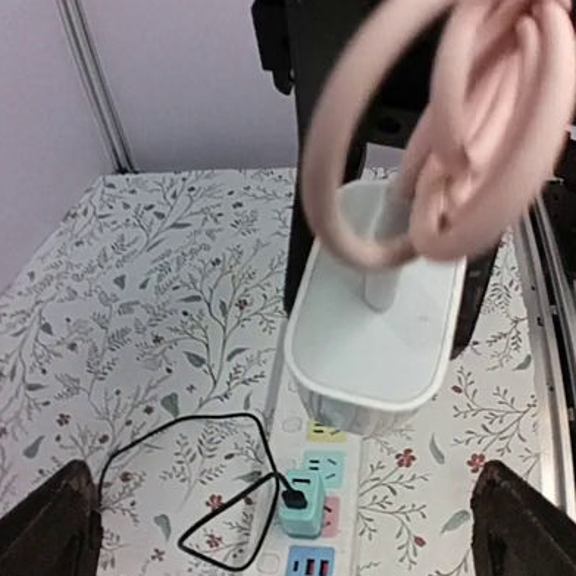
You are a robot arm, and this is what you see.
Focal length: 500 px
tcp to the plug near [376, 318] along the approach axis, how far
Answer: 0.7 centimeters
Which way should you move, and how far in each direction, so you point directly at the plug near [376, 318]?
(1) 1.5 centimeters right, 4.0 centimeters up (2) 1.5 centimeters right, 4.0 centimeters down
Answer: (1)
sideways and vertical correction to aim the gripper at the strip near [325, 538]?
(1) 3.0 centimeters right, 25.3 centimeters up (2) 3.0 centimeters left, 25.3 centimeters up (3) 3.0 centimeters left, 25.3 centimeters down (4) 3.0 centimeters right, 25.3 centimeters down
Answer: (4)
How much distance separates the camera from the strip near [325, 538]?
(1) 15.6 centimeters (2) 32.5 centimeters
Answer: (2)
